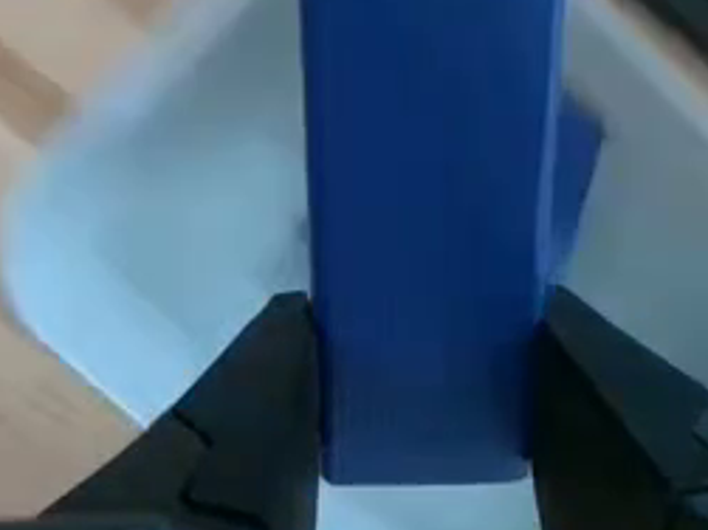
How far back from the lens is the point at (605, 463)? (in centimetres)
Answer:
7.0 cm
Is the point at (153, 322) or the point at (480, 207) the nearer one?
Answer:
the point at (480, 207)
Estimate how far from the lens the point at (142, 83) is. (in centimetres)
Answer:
19.2 cm
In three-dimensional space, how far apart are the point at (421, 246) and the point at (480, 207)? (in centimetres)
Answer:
0.7 cm
